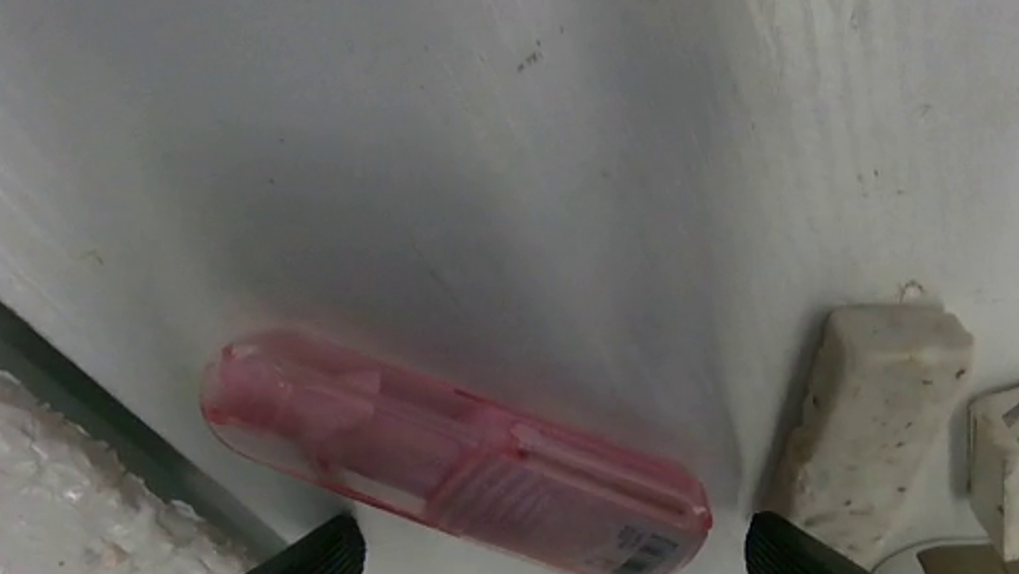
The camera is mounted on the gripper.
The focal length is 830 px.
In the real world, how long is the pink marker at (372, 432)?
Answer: 8.2 cm
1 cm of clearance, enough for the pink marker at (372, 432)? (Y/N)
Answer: N
